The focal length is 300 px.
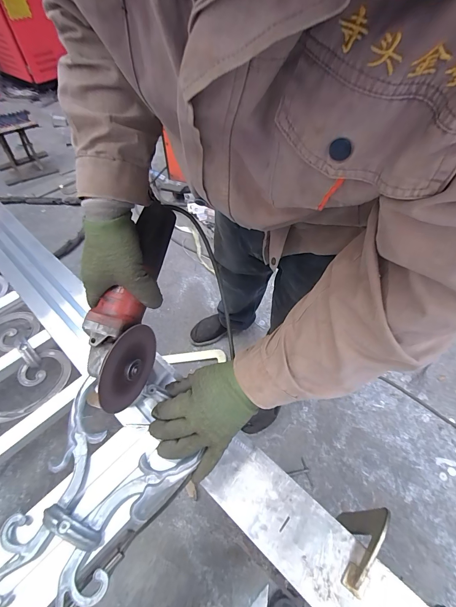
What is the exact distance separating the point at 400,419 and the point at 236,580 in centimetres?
72.5

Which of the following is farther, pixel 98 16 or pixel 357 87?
pixel 98 16

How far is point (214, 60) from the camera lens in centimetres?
15.7

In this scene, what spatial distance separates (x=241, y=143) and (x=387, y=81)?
5.23 inches

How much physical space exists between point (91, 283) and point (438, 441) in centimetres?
120.2

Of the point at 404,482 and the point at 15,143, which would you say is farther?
the point at 15,143

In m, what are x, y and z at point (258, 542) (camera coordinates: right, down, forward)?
(0.044, 0.337, 0.422)

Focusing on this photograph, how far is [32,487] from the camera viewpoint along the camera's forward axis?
97.5 centimetres

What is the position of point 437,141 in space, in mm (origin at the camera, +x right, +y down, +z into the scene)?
(106, -82, 149)

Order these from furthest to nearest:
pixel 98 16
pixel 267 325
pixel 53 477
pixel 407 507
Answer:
pixel 267 325 → pixel 53 477 → pixel 407 507 → pixel 98 16

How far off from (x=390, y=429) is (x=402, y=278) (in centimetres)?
100.5

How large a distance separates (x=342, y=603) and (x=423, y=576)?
68.5 centimetres

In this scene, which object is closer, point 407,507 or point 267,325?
point 407,507

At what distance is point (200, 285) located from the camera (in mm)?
1401

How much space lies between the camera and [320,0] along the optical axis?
0.402 feet

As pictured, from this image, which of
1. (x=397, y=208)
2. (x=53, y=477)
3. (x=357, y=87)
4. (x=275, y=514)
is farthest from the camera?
(x=53, y=477)

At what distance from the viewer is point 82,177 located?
1.212 feet

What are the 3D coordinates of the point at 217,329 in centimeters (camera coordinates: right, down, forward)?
(-4.0, 10.6, 121.8)

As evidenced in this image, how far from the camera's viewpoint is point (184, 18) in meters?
0.191

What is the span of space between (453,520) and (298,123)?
1.219 m

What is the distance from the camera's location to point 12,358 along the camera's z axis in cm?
54.5

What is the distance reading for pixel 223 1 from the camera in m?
0.142

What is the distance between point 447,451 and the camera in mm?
997
